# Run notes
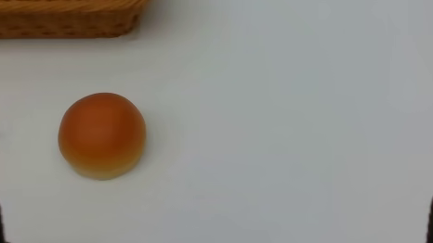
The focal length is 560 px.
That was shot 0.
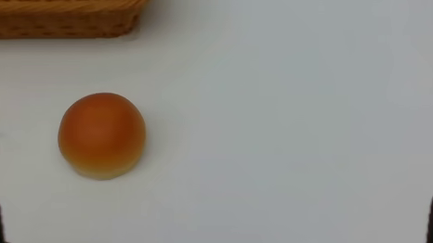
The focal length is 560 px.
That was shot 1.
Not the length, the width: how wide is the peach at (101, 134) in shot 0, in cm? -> 6.4 cm
